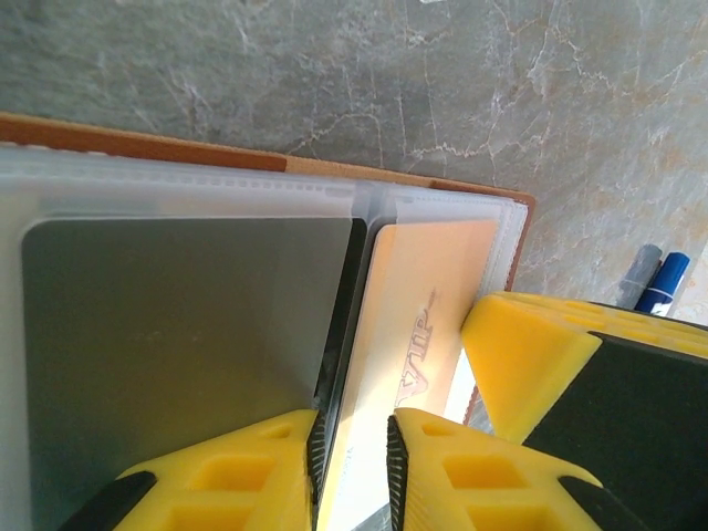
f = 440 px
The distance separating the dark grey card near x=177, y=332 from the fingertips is 47 millimeters.
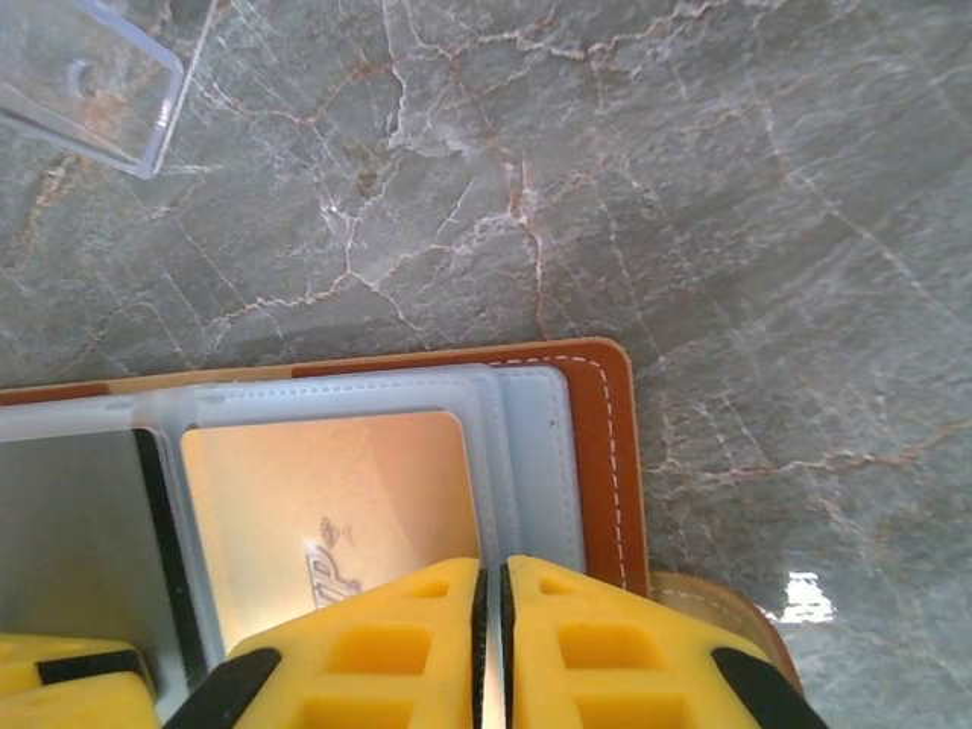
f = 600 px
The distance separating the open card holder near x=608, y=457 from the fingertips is 27 millimeters.
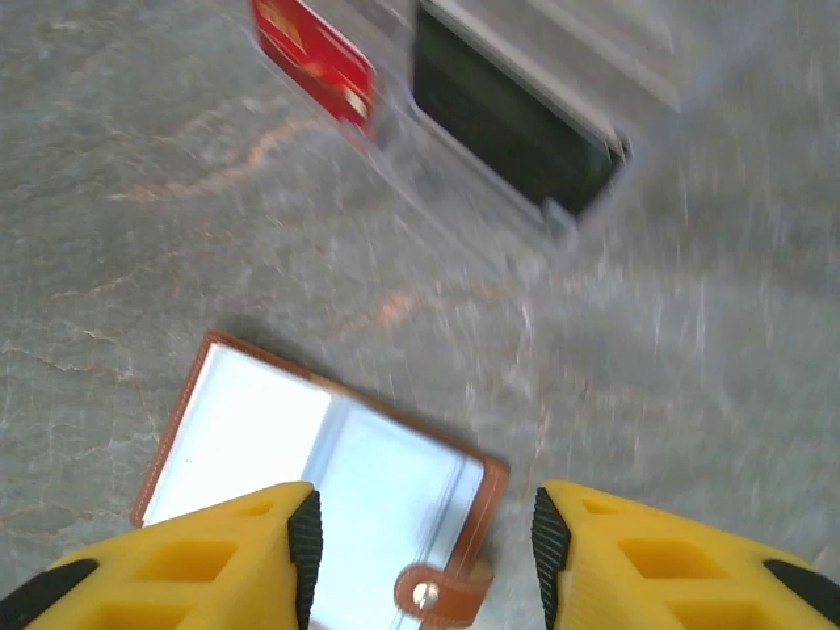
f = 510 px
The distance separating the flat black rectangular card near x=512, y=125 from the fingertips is 127 millimeters.
